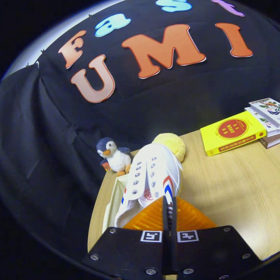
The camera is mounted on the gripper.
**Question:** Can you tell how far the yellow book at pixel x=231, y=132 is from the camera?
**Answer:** Approximately 41.8 centimeters.

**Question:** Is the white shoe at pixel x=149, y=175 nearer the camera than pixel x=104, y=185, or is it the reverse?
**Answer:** The white shoe at pixel x=149, y=175.

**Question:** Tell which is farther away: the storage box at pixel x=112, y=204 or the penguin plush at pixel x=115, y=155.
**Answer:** The penguin plush.

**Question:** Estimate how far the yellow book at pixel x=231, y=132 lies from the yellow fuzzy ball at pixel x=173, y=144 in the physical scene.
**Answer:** Approximately 25.2 centimeters.

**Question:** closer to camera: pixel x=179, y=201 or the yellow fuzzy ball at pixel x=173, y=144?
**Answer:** Pixel x=179, y=201.

